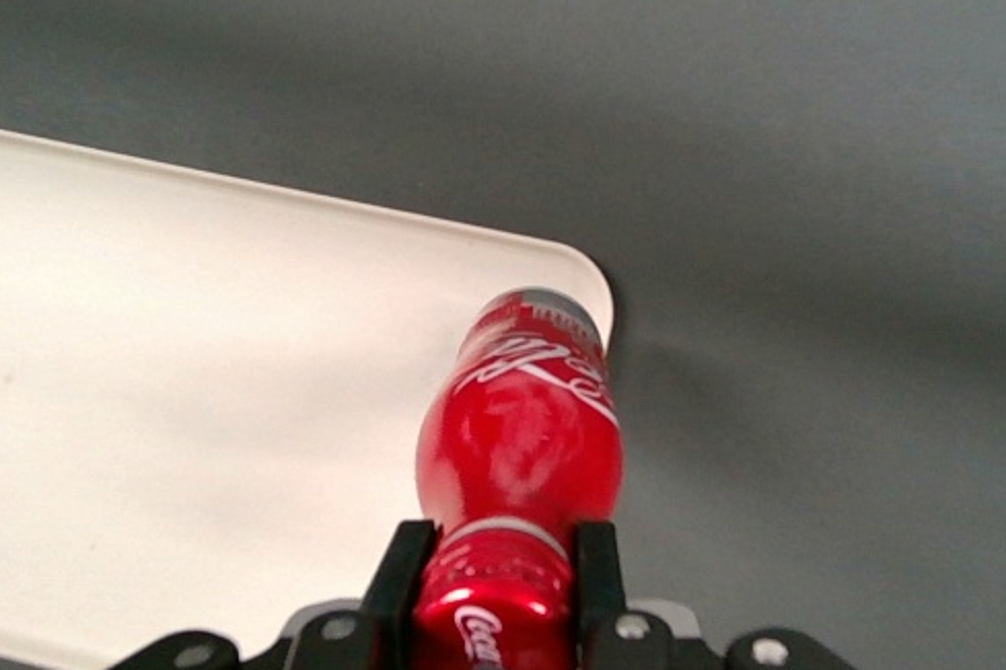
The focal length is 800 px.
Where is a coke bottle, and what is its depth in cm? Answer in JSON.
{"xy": [517, 469], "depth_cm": 14.4}
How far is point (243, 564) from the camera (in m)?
0.403
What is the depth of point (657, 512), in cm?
39.3
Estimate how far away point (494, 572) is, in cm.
11.3
